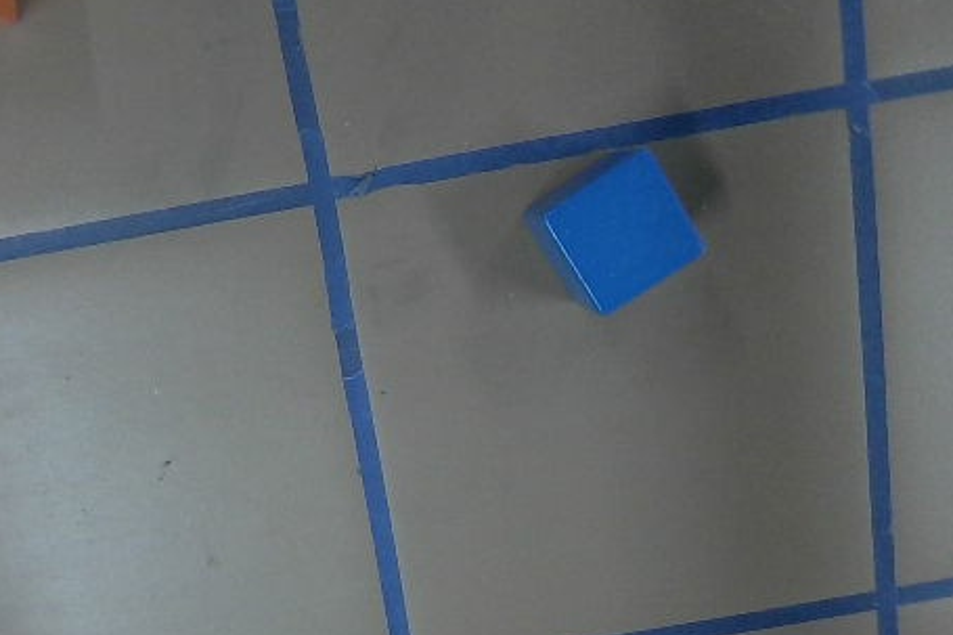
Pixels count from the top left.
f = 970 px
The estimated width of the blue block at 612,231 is 5.3 centimeters.
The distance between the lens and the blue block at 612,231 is 38.7 centimeters.
